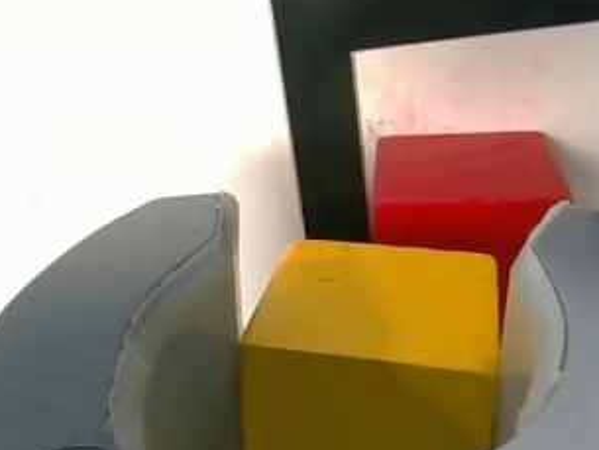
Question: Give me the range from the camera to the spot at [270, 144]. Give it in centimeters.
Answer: The picture puts the spot at [270, 144] at a depth of 20cm.

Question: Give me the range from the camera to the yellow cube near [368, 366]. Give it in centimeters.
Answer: The picture puts the yellow cube near [368, 366] at a depth of 12cm.

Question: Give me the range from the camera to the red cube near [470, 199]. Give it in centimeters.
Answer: The picture puts the red cube near [470, 199] at a depth of 16cm.

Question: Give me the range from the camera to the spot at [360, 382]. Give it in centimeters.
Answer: The picture puts the spot at [360, 382] at a depth of 12cm.

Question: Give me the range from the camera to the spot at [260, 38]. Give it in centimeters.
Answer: The picture puts the spot at [260, 38] at a depth of 19cm.

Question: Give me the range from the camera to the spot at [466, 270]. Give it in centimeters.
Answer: The picture puts the spot at [466, 270] at a depth of 14cm.

